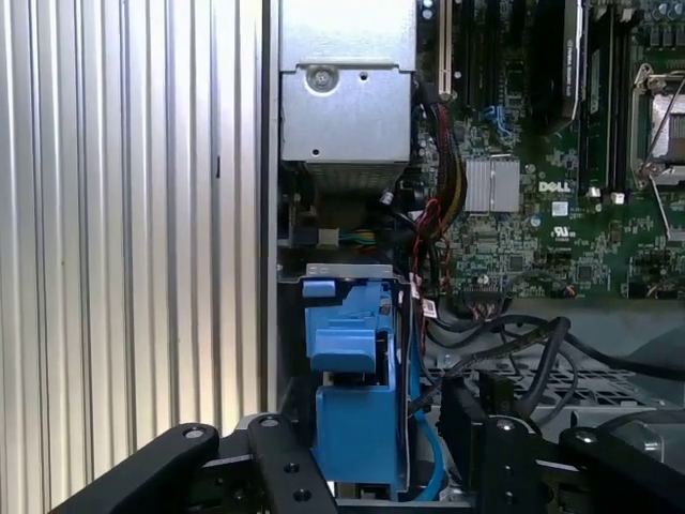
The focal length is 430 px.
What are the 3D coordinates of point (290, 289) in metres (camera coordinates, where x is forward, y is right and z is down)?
(0.219, -0.026, 0.014)

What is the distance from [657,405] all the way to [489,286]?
0.136m

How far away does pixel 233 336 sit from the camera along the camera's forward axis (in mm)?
378

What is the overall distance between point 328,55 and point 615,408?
10.87 inches

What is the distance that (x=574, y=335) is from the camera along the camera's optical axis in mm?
359

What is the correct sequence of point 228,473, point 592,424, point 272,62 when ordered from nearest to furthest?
point 228,473 → point 272,62 → point 592,424

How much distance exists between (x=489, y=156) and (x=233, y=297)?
9.76 inches

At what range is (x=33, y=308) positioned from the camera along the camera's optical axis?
14.67 inches

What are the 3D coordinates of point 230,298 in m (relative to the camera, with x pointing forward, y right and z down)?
(0.377, -0.099, 0.032)

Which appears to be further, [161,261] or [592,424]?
[161,261]

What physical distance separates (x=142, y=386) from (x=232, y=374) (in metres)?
0.081

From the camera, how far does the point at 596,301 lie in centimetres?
36.2

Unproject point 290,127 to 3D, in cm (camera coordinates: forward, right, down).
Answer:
(20.4, -2.5, -6.5)

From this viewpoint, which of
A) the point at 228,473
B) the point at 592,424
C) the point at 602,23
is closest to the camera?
the point at 228,473

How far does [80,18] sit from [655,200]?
515 millimetres

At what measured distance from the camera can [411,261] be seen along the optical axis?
0.997 ft

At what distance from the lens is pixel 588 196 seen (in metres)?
0.345

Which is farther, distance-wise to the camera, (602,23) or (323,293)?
(602,23)

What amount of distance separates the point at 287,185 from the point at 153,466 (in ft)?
0.545

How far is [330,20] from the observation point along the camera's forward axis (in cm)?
20.2

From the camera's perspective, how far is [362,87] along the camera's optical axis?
0.670 ft

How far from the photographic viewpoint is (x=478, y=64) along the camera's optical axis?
341 millimetres
